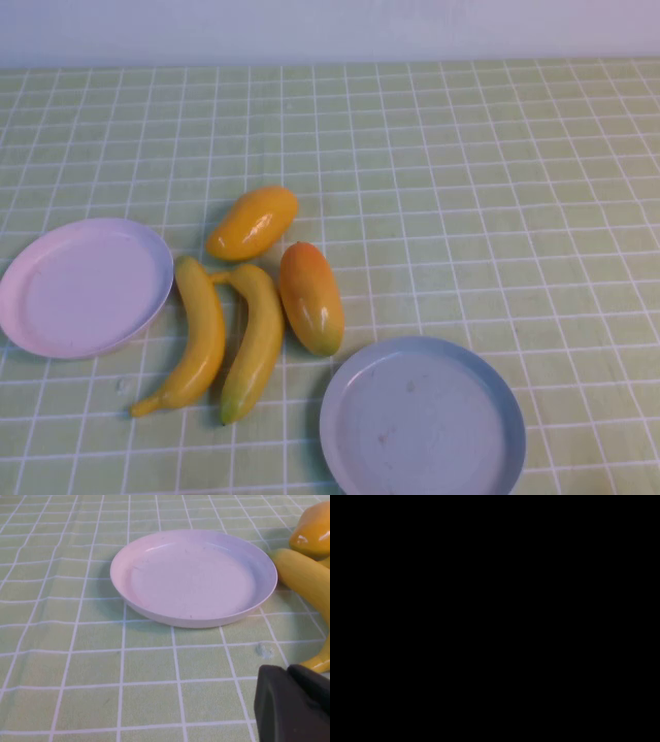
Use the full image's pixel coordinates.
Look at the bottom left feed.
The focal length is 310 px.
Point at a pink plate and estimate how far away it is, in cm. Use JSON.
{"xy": [193, 578], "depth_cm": 37.3}
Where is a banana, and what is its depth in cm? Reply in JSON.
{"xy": [304, 578], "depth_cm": 32.9}
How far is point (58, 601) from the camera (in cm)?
34.4
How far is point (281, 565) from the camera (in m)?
0.356
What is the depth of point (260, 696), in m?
0.108
